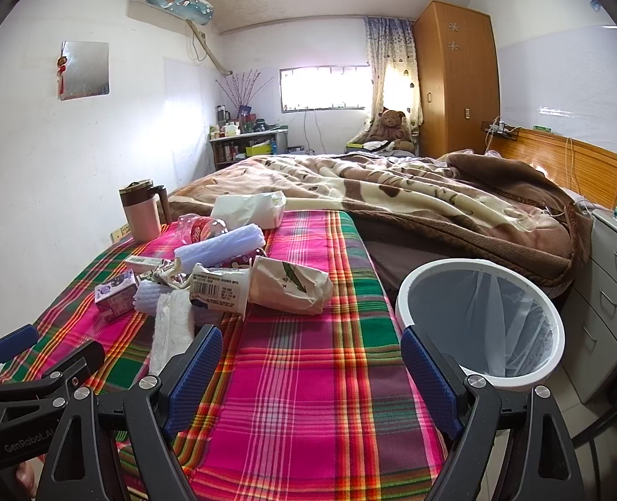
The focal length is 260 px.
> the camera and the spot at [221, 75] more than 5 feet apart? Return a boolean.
true
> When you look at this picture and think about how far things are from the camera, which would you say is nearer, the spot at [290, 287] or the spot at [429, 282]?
the spot at [290, 287]
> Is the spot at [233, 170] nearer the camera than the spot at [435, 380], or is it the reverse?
the spot at [435, 380]
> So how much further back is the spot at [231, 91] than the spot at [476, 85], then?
3 feet
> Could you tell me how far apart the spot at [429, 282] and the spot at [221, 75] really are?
10 feet
